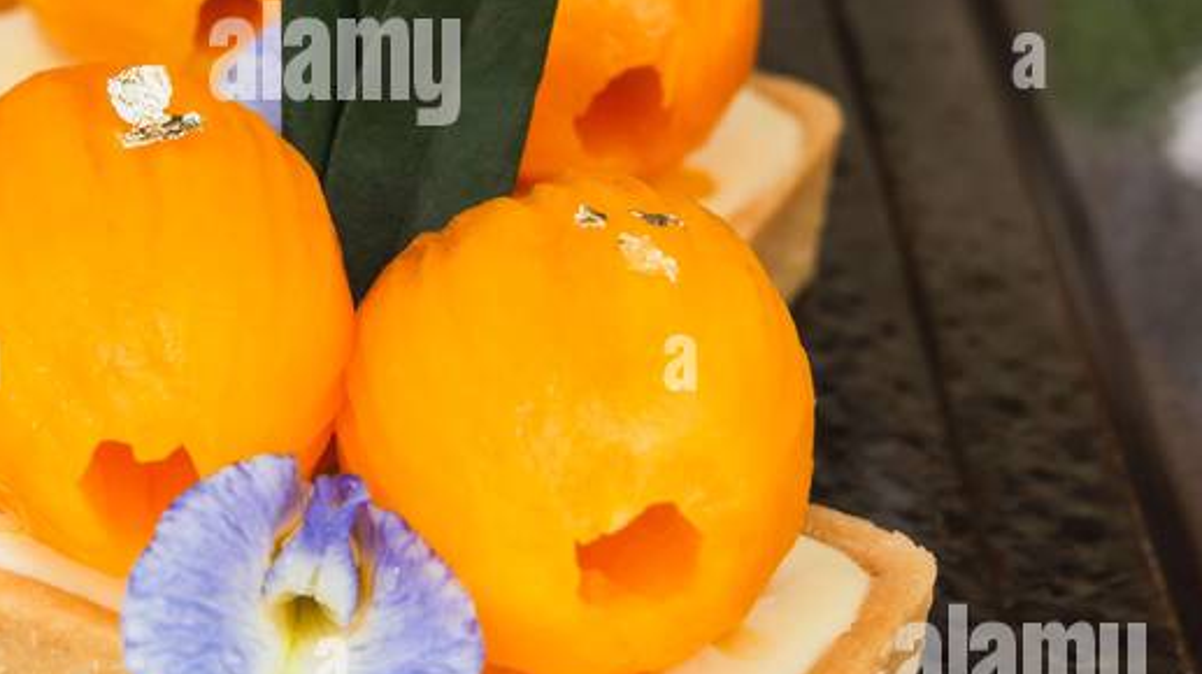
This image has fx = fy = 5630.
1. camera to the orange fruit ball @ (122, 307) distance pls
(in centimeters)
46.1 centimetres
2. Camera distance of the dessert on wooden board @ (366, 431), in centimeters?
46.5 centimetres
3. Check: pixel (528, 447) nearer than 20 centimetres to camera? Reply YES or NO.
NO
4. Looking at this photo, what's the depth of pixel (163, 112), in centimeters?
46.7 centimetres
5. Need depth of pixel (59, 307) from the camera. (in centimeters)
46.3 centimetres
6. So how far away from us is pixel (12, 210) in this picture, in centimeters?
46.7 centimetres
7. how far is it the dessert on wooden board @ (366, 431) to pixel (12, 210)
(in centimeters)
3.5 centimetres
